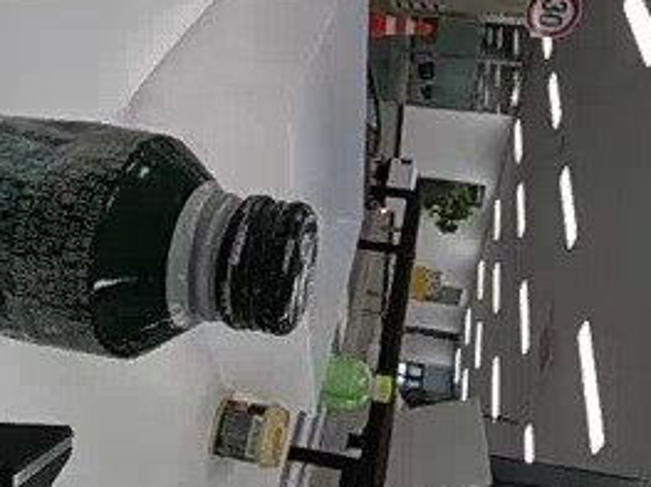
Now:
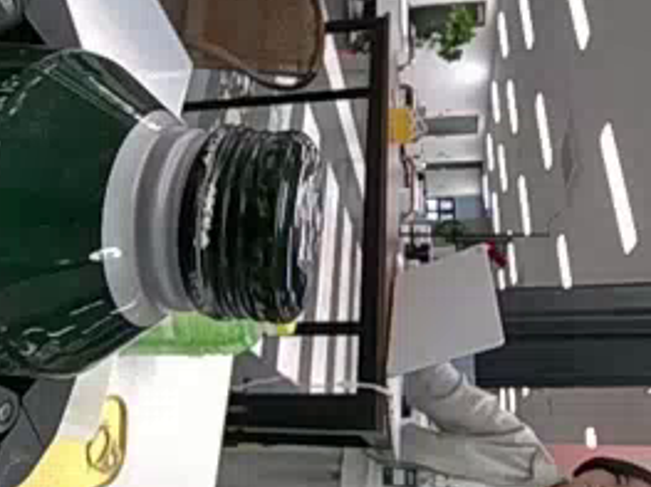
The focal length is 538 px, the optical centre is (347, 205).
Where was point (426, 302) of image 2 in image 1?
[422, 440]
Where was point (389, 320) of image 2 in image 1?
[387, 450]
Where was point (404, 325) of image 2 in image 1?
[400, 456]
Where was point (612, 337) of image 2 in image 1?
out of view
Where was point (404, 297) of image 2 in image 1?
[402, 433]
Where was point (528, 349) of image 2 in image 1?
out of view
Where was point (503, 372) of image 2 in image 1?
out of view
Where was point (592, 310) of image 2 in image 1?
out of view
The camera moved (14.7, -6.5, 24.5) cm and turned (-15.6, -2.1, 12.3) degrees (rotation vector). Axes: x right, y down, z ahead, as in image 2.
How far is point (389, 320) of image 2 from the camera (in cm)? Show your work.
Same point in image 1: (387, 450)
Lens distortion: small
With the camera's turn undone = (387, 450) rotated by (15.6, 2.1, -12.3) degrees = (436, 276)
Disparity in x = 436 - 389 = 47 px
Pixels from centre = 436 - 347 = 89 px
Depth = (focal length * move right - pixels from centre * move ahead) / disparity = (538 * 14.7 - 89 * 24.5) / 47 = (7908.6 - 2180.5) / 47 = 5728.1 / 47 = 121.9 cm
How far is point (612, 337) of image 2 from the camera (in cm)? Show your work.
Same point in image 1: out of view, so can't triangulate
Depth ~ 174.1 cm
